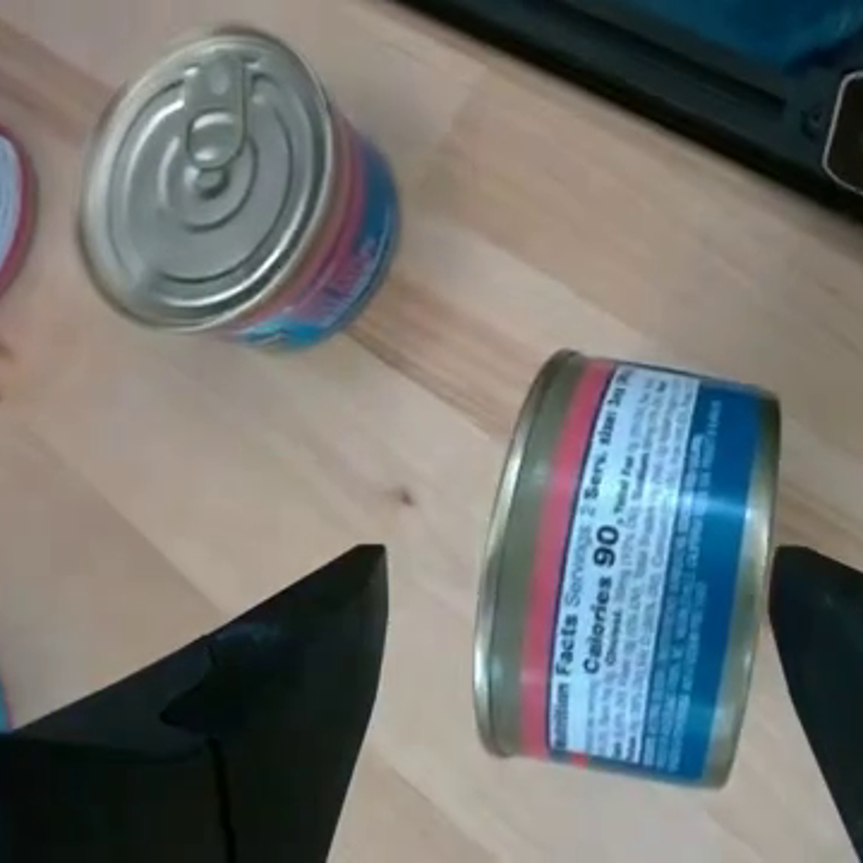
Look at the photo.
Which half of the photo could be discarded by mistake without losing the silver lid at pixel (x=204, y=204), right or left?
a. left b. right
b.

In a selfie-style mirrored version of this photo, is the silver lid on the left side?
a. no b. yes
a.

